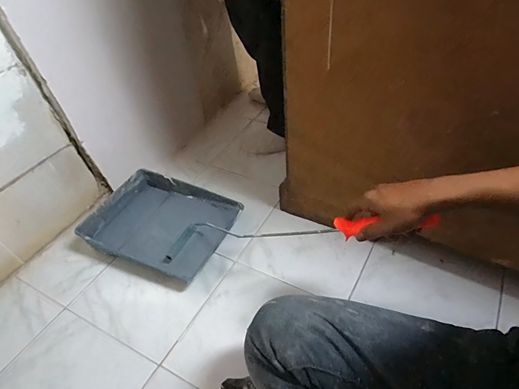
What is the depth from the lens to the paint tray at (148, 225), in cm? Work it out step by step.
Edges: (75, 233), (241, 204)
True span across the view ≈ 47.0 cm
Span in the image = sqrt((241 - 75)^2 + (233 - 204)^2) = 169 px
Focal length ≈ 340 px
Distance from the camera = focal length * true span / span in the image = 340 * 47.0 / 169 = 94.6 cm
